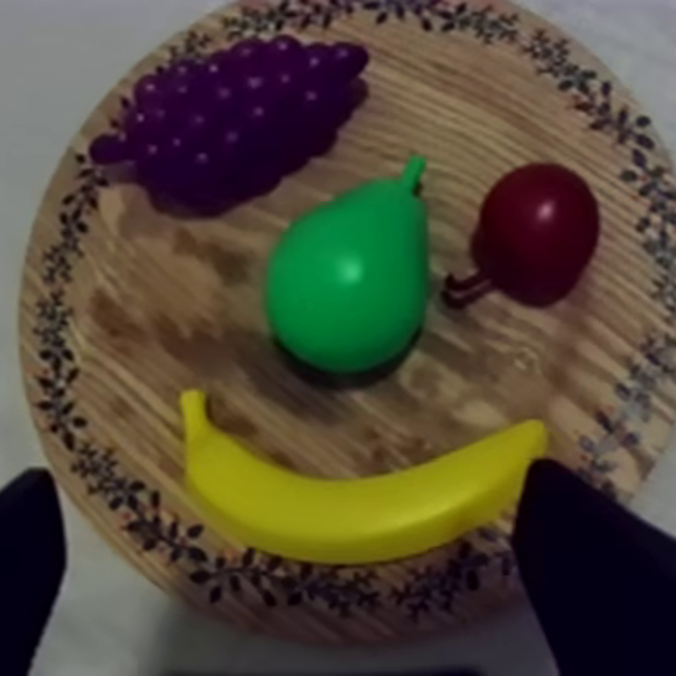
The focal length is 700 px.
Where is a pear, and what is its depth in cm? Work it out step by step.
Position in the image: (344, 293)
Opposite edges: (346, 193), (346, 373)
Apparent size = 373 - 193 = 180 px
Real size ~ 7.0 cm
Depth = focal length * real size / apparent size = 700 * 7.0 / 180 = 27.2 cm
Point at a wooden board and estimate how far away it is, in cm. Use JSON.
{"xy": [495, 99], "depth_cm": 31.4}
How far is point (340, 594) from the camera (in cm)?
28.0
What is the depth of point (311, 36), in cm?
34.6
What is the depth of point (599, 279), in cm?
28.2
